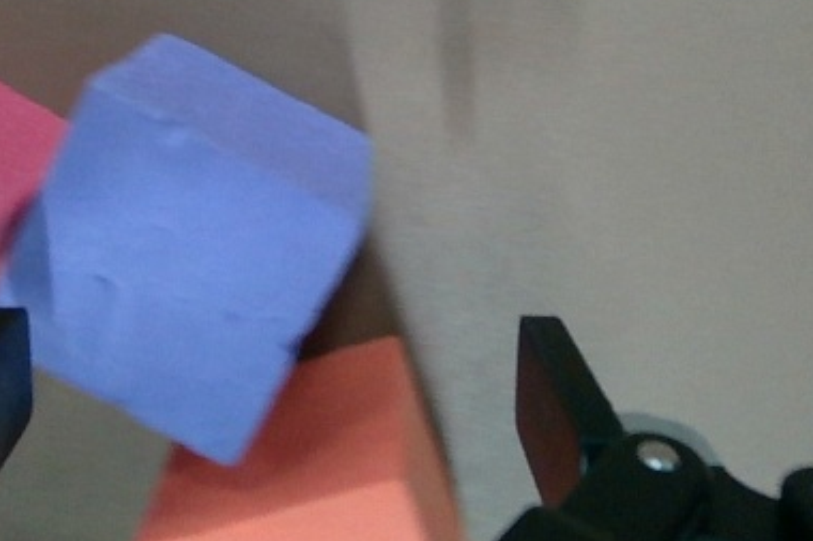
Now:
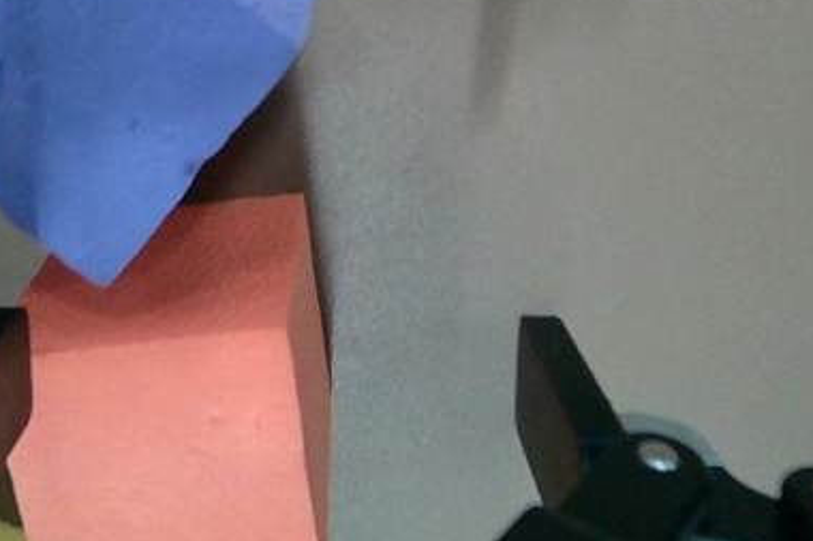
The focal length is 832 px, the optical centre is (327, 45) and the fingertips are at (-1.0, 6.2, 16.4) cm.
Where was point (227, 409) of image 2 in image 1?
out of view
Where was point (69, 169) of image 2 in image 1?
[182, 366]
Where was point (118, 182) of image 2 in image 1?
[226, 370]
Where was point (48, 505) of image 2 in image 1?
out of view
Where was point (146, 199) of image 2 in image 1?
[252, 380]
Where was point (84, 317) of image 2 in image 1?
[219, 495]
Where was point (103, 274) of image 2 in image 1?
[226, 454]
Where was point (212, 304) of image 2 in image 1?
[332, 463]
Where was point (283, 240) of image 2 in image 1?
[386, 386]
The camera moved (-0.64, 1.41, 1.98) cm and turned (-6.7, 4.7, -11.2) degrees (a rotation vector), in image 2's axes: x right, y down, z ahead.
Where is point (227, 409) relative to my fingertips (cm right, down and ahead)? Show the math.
Match in image 1: out of view, so can't triangulate
Estimated depth ≈ 15.5 cm
Right of the camera = (x - centre x) × depth / focal length = (227 - 327) × 15.5 / 832 = -1.9 cm
Down from the camera = (y - centre y) × depth / focal length = (409 - 45) × 15.5 / 832 = 6.8 cm
Offset = (right, down, depth) - fingertips = (-1.9, 6.8, 15.5) - (-1.0, 6.2, 16.4) = (-0.9, 0.6, -0.9) cm
Between the fingers? yes
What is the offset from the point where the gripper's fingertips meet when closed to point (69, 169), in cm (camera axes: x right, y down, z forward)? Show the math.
Match in image 1: (182, 366)
Lens distortion: small
Corrected for the turn = (182, 366) rotated by (6.7, -4.7, 11.2) degrees = (67, 225)
Parallax in y = 225 - 169 = 56 px
Pixels from centre = 225 - 45 = 180 px
Depth = (focal length × move down - pixels from centre × move ahead) / parallax = (832 × 1.41 - 180 × 1.98) / 56 = (1173.12 - 356.4) / 56 = 816.72 / 56 = 14.6 cm
Right of the camera = (x - centre x) × depth / focal length = (69 - 327) × 14.6 / 832 = -4.5 cm
Down from the camera = (y - centre y) × depth / focal length = (169 - 45) × 14.6 / 832 = 2.2 cm
Offset = (right, down, depth) - fingertips = (-4.5, 2.2, 14.6) - (-1.0, 6.2, 16.4) = (-3.5, -4.0, -1.8) cm
Between the fingers? no
